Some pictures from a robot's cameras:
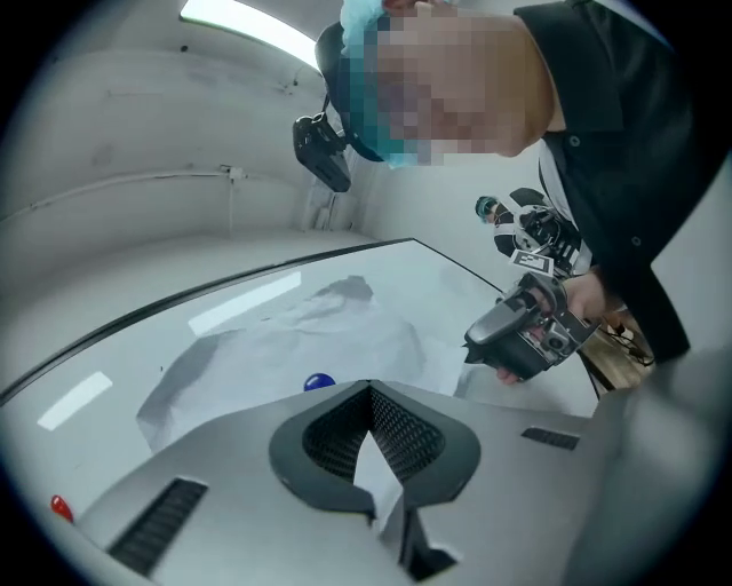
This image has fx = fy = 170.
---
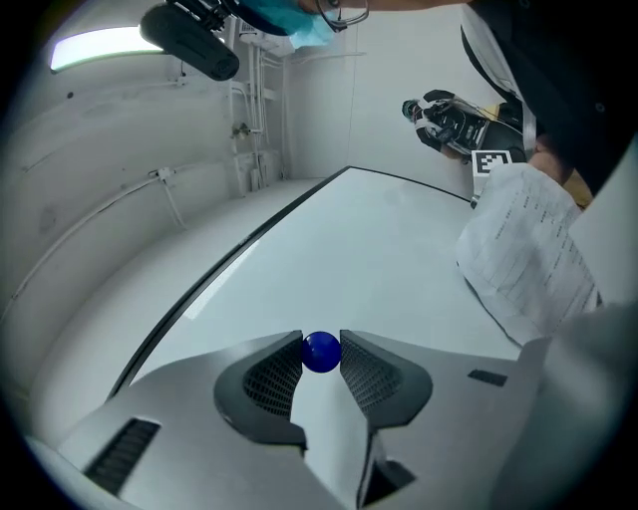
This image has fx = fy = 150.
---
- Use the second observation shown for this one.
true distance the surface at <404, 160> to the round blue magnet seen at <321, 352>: 222.2 cm
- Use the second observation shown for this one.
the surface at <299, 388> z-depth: 10.2 cm
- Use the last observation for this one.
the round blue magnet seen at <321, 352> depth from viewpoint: 9.9 cm
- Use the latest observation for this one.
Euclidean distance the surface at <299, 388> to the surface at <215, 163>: 185.4 cm
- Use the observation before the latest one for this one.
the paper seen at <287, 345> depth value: 16.8 cm
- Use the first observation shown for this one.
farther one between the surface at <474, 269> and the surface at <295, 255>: The surface at <474, 269>
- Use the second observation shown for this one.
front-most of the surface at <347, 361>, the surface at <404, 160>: The surface at <347, 361>
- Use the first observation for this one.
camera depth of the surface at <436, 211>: 193.9 cm
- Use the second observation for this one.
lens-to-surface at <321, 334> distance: 10.5 cm
